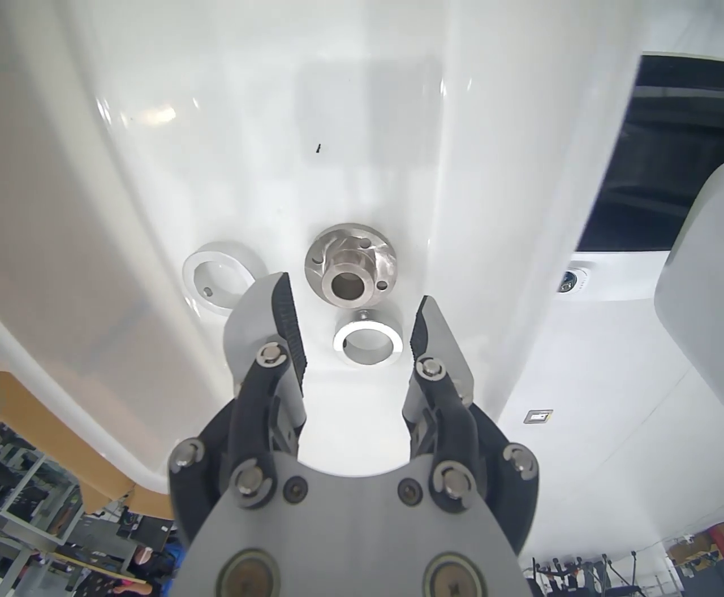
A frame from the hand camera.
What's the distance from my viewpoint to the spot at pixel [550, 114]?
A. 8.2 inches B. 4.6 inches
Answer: B
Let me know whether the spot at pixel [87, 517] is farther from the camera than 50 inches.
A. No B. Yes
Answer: B
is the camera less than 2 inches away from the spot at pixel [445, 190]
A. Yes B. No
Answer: B
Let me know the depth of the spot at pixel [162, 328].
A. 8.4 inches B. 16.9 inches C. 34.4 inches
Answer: A
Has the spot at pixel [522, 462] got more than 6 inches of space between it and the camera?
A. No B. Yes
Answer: A
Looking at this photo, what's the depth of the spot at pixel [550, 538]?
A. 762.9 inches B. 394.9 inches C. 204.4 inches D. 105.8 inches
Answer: D
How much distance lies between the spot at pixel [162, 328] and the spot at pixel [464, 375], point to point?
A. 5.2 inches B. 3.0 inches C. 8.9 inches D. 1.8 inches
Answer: C
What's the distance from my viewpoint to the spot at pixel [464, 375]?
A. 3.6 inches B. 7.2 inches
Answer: A
